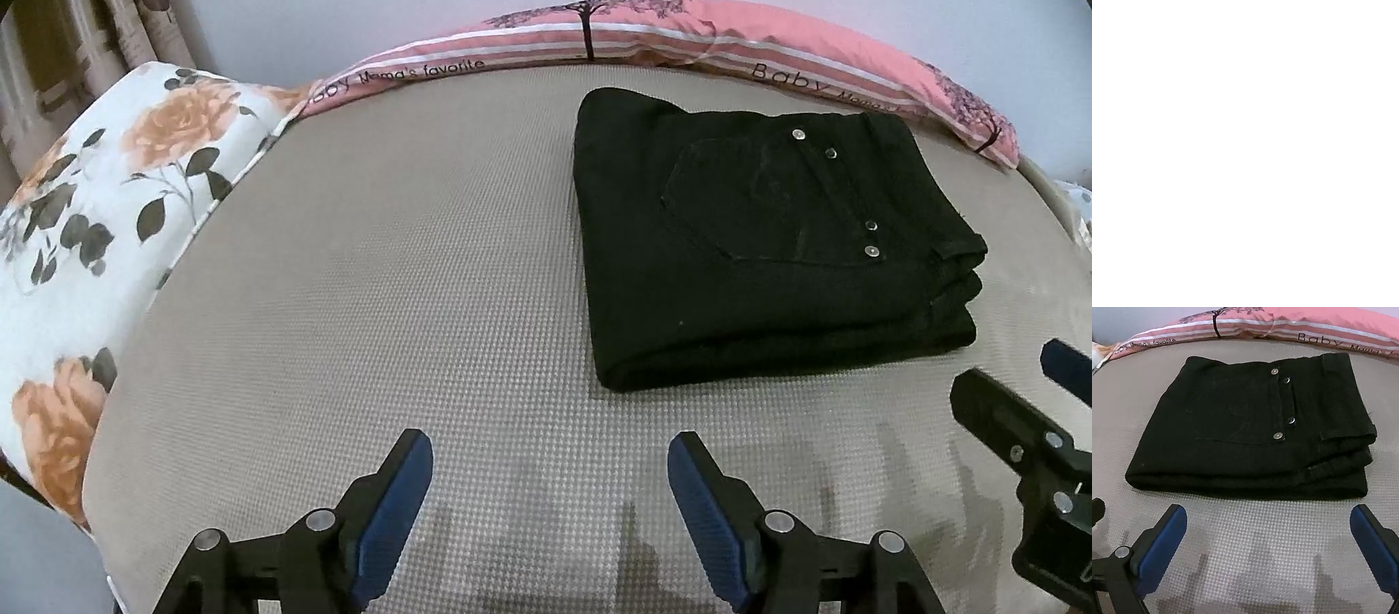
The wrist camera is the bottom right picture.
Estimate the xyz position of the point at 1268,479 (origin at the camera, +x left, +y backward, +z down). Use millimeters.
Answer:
(-22, -203, 18)

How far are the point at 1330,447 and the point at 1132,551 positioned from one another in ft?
0.57

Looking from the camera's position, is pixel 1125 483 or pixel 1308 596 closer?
pixel 1308 596

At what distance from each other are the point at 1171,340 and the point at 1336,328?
15.95 inches

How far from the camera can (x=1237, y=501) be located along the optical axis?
0.22 m

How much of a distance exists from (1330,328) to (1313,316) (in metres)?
0.04

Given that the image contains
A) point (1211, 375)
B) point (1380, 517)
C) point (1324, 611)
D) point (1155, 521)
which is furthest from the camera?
point (1211, 375)

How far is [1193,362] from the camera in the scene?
0.32 meters

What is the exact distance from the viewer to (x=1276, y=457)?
20.4 centimetres

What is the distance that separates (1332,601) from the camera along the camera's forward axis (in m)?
0.14

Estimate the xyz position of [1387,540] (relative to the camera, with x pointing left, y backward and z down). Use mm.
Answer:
(-60, -74, 36)

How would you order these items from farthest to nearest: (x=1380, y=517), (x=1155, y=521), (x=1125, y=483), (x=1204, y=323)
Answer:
(x=1204, y=323), (x=1125, y=483), (x=1155, y=521), (x=1380, y=517)

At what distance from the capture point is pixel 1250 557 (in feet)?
0.59

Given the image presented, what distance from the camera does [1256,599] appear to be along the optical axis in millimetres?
158

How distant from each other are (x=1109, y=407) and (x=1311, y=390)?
0.38m

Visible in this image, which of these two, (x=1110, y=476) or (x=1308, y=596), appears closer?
(x=1308, y=596)

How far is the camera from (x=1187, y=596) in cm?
16.5

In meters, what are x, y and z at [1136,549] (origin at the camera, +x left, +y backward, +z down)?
(0.047, -0.078, 0.038)

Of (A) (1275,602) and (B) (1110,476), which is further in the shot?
(B) (1110,476)

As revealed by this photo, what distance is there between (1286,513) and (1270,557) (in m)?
0.05

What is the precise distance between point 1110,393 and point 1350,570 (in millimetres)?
522

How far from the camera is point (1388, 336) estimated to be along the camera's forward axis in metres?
0.30

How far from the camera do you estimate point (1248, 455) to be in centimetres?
21.3
